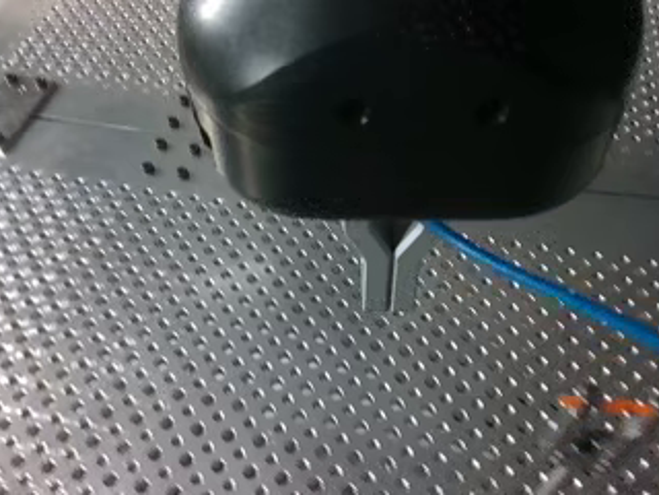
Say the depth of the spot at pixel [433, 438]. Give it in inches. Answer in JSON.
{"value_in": 15.1}

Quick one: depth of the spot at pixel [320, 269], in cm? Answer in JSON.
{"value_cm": 46.7}

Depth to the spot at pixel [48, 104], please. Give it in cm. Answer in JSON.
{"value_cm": 59.3}

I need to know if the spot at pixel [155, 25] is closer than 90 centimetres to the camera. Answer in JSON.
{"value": true}

